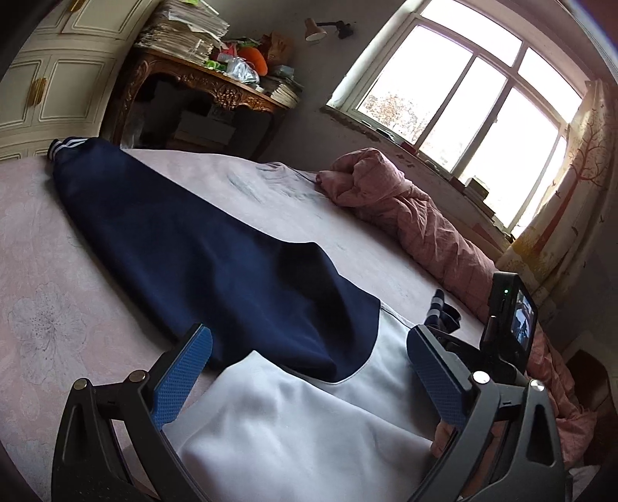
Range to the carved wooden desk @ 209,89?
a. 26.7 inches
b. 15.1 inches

a

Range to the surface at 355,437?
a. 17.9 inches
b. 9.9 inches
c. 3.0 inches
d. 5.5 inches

d

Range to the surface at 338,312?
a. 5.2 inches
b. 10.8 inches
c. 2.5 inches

b

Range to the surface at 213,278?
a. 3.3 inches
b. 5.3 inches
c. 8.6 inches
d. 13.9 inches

c

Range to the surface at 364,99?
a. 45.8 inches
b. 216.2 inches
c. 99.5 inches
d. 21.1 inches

a

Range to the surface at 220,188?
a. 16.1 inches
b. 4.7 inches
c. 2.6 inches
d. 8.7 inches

a

